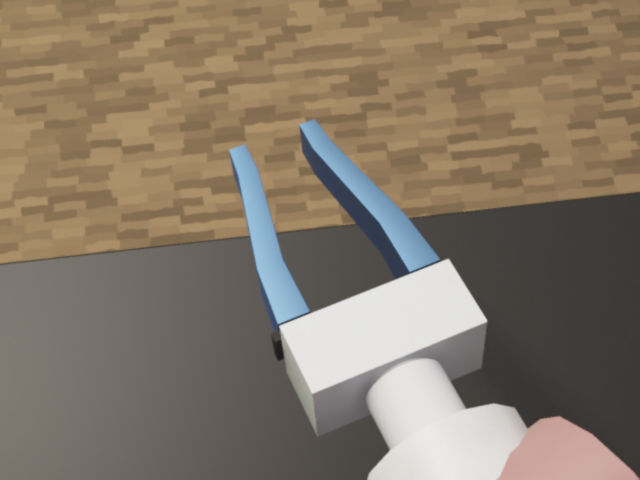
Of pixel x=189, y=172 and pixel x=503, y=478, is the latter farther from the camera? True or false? False.
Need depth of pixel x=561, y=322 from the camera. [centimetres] 80.7
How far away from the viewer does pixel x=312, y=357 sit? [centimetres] 52.7
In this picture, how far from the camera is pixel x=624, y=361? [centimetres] 79.7
